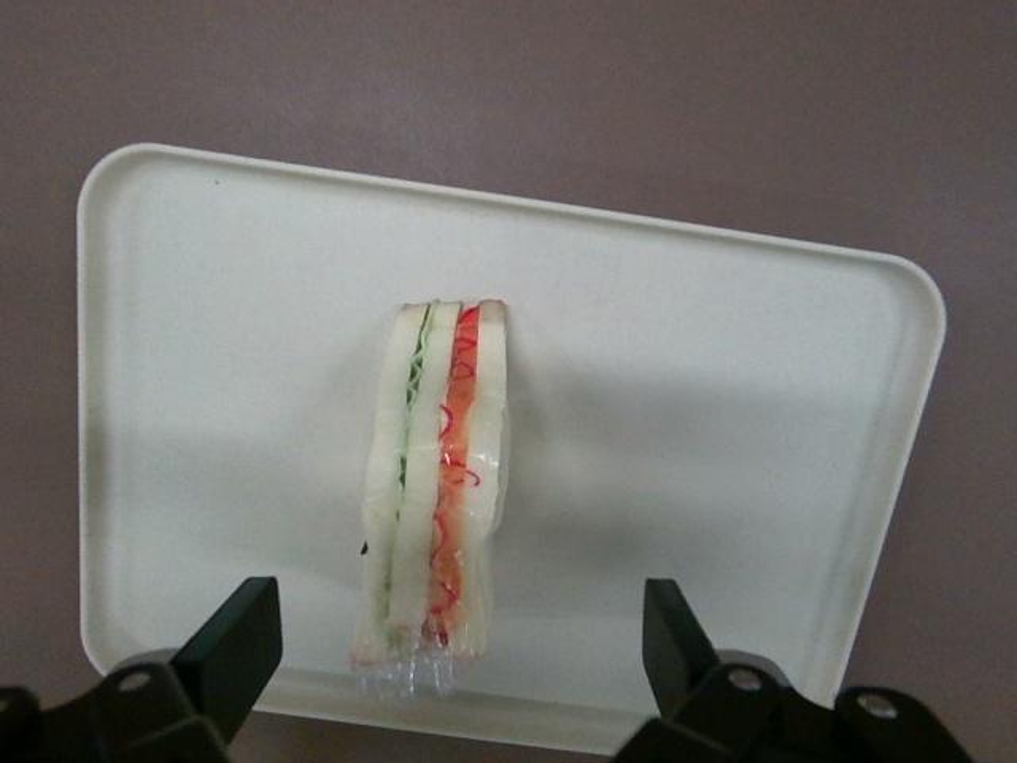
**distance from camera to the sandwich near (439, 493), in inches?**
8.5

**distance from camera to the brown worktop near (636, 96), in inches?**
10.2

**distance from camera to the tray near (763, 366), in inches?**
11.1

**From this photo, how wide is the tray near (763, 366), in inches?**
10.7

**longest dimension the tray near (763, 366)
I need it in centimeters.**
38.0

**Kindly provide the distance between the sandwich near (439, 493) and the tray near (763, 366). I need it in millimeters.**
162

